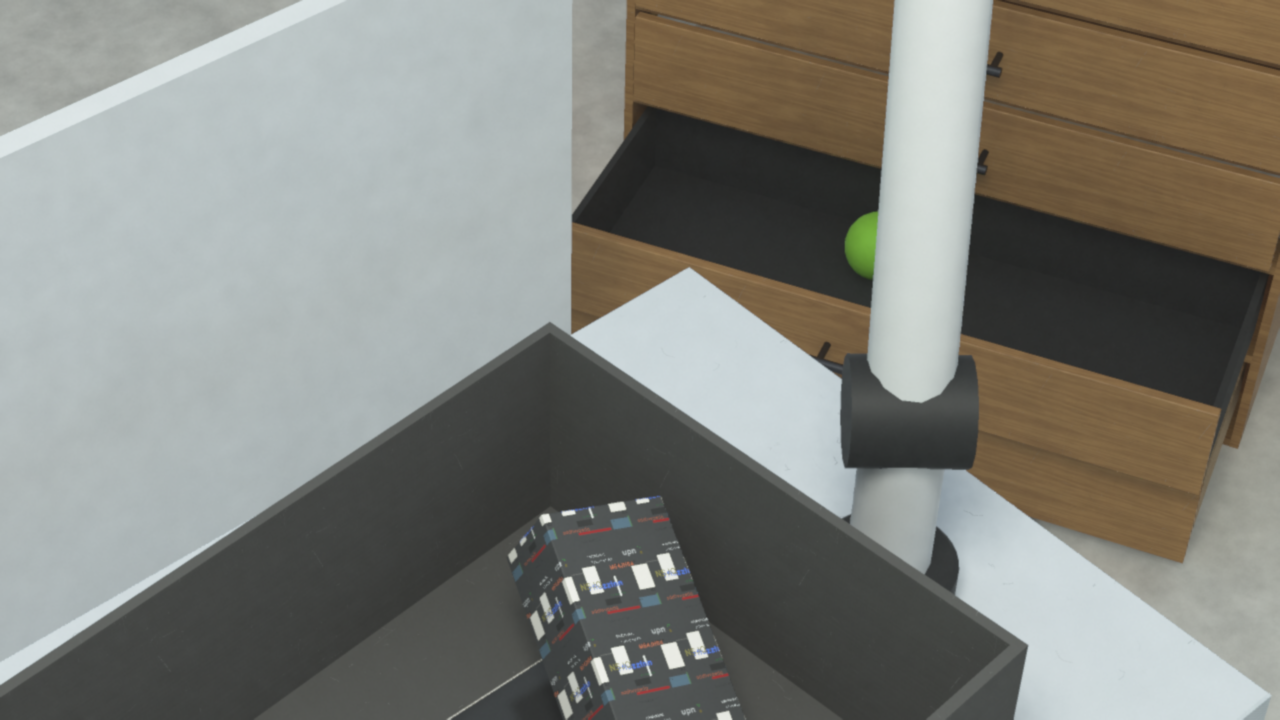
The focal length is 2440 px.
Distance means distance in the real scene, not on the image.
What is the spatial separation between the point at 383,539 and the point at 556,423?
0.153 metres

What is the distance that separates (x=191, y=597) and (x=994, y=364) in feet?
3.957

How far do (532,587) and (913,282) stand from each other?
0.312 meters

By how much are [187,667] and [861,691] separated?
0.427 metres

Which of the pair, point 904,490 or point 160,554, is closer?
point 904,490

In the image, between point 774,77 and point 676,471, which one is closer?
point 676,471

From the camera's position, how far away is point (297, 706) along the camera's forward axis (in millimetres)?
1602

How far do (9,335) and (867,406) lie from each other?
23.75 inches

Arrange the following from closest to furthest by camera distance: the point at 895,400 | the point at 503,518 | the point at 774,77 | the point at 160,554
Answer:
the point at 895,400 < the point at 503,518 < the point at 160,554 < the point at 774,77

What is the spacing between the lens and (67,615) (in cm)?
189.5

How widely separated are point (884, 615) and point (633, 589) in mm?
159

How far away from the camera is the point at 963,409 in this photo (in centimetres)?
153.9

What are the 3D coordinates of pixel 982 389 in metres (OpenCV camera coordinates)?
(0.353, 0.030, 2.522)

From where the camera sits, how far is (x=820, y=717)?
5.264 ft

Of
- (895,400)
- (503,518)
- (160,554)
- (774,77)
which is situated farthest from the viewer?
(774,77)

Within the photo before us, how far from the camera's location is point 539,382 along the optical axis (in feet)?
5.404

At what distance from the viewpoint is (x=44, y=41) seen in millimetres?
3266

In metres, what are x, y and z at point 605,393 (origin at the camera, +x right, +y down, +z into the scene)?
(-0.023, 0.022, 1.614)

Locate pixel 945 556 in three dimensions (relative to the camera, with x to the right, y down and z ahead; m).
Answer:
(0.209, 0.134, 1.669)

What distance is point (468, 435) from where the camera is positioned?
161.5 cm

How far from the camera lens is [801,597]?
1.567 m

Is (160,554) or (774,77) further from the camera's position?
(774,77)

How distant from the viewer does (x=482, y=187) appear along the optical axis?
196.4 centimetres
